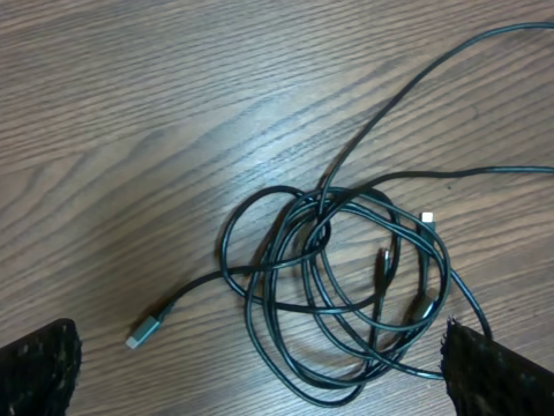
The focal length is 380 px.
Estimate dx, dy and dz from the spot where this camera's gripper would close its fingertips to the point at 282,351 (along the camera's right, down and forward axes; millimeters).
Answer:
(7, 70, 175)

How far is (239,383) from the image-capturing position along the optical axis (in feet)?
0.909

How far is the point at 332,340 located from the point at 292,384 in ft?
0.145

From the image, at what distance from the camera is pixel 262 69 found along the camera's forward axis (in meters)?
0.270

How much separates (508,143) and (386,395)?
221mm

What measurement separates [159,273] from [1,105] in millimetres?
155

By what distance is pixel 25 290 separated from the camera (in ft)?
0.829

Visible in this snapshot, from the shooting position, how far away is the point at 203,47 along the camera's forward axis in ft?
0.864

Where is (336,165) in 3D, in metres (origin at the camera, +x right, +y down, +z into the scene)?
(0.043, -0.031, 0.277)

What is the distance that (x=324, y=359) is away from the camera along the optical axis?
0.938ft

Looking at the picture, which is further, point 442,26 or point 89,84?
point 442,26

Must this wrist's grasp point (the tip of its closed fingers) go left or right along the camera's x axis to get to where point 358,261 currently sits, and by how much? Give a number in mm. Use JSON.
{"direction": "right", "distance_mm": 65}

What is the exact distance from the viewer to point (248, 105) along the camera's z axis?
26.9 cm

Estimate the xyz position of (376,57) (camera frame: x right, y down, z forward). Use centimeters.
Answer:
(7.4, -11.3, 28.2)

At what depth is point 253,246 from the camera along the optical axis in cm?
27.4

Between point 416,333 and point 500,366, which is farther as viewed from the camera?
point 416,333

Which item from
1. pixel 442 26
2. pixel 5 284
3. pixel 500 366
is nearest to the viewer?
pixel 500 366

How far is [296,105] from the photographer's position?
0.274 metres

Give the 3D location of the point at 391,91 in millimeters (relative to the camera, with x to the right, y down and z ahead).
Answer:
(86, -87, 285)

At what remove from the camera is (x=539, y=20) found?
0.300 m

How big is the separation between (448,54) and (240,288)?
9.24 inches

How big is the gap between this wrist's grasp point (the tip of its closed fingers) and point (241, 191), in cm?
18.3

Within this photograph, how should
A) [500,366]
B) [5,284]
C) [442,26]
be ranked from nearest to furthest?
[500,366]
[5,284]
[442,26]

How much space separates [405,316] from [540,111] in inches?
7.70

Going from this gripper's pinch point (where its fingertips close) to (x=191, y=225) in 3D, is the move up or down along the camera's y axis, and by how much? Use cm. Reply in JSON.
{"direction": "up", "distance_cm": 2.1}

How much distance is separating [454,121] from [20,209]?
323mm
